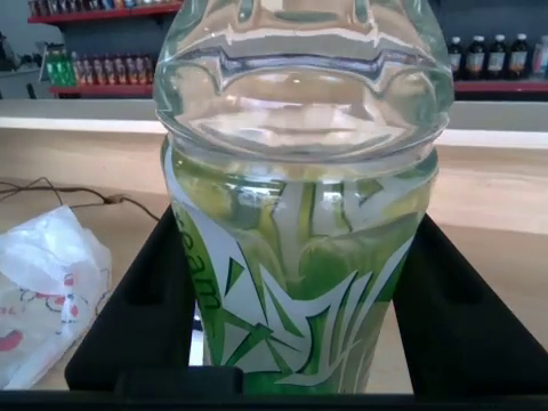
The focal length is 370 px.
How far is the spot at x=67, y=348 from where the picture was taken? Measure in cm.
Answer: 35.4 centimetres.
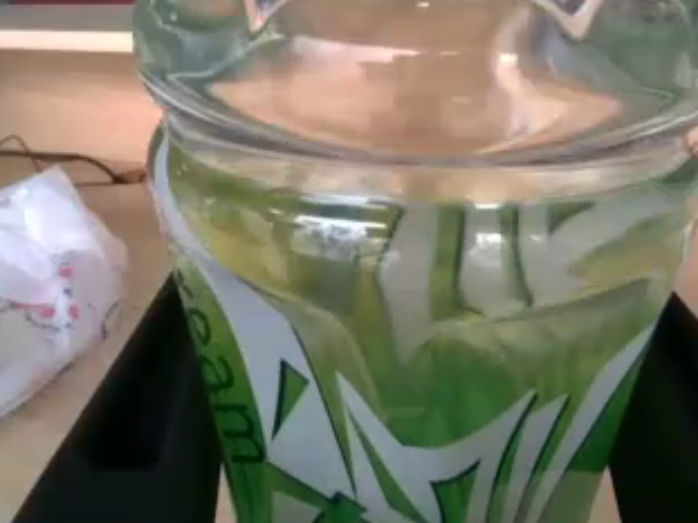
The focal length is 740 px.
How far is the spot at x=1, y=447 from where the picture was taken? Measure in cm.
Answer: 42.7 centimetres.
